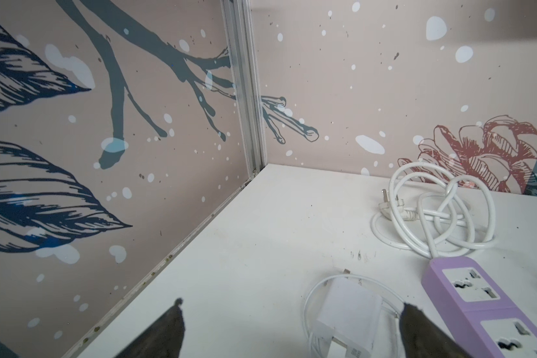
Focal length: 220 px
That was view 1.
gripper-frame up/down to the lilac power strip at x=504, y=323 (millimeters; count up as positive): -86
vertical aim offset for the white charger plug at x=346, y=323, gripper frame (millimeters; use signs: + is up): -92
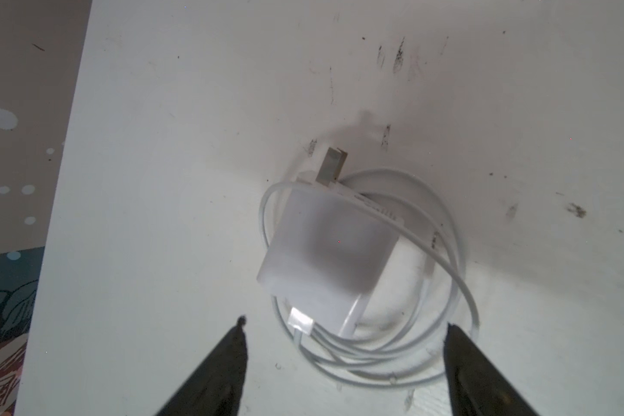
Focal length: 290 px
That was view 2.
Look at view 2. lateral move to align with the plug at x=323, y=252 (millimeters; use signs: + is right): -7
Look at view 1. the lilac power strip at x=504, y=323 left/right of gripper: right
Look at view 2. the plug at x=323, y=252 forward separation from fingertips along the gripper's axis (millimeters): 35
